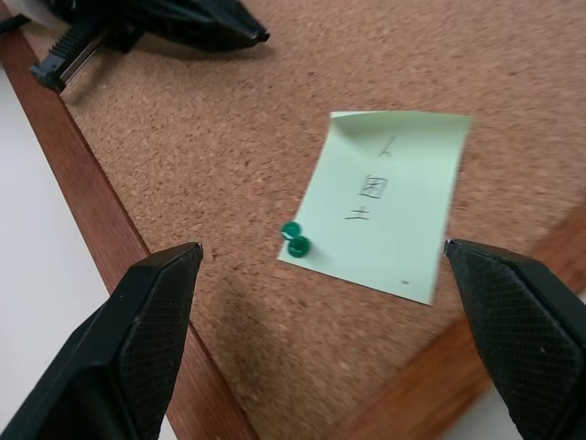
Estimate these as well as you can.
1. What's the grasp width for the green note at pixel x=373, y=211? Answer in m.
0.051 meters.
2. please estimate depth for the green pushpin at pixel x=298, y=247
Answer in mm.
122 millimeters.
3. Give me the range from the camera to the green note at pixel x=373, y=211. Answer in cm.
13.0 centimeters.
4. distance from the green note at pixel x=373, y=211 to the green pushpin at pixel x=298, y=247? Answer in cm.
3.1 centimeters.
